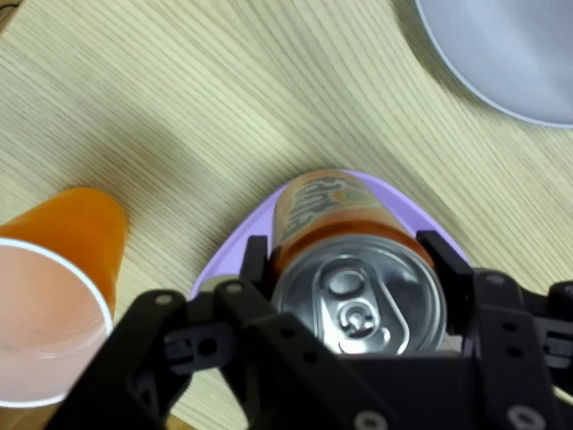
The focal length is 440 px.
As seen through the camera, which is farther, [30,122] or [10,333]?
[30,122]

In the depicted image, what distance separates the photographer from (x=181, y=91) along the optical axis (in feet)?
0.912

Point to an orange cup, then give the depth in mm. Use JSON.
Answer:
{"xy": [88, 221], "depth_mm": 247}

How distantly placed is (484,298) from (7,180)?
0.975 ft

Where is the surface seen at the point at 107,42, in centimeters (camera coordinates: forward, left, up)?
(26.2, 10.9, 10.6)

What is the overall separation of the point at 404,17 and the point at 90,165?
225 mm

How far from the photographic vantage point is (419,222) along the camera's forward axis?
30.3 cm

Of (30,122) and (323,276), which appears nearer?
(323,276)

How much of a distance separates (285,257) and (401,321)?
0.042 m

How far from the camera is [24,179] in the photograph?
288 mm

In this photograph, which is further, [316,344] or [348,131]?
[348,131]

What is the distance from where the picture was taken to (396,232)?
0.148m

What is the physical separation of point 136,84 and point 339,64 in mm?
130

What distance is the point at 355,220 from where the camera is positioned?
0.151 m

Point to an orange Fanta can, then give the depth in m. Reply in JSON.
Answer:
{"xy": [323, 202], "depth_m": 0.179}

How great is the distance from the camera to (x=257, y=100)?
0.286 meters

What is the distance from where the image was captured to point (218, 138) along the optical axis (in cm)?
29.2

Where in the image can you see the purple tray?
(235, 251)

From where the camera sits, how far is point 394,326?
143mm

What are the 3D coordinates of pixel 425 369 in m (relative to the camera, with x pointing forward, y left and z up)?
(0.096, -0.030, -0.033)
